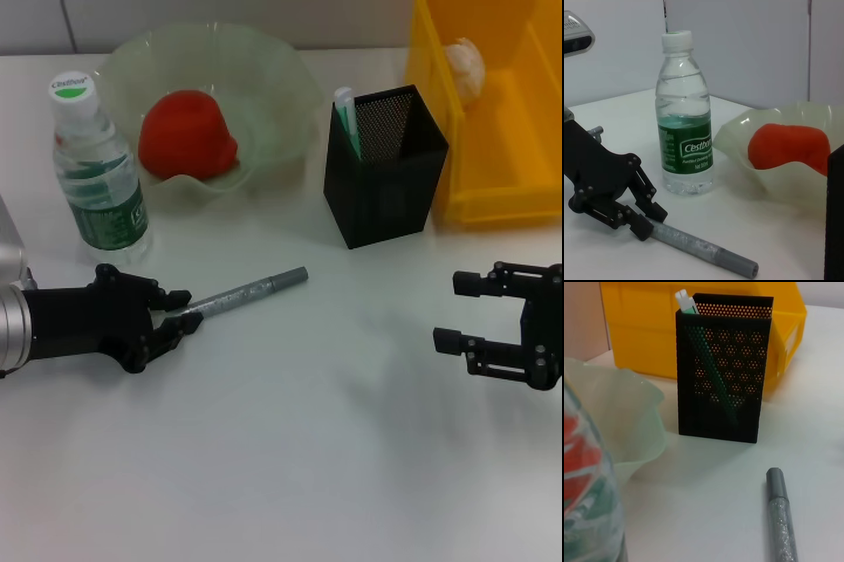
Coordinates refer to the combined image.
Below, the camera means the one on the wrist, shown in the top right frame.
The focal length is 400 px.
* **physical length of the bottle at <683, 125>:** 17.6 cm
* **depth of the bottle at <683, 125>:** 42.2 cm
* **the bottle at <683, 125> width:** 5.9 cm
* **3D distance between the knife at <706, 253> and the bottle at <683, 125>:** 13.4 cm
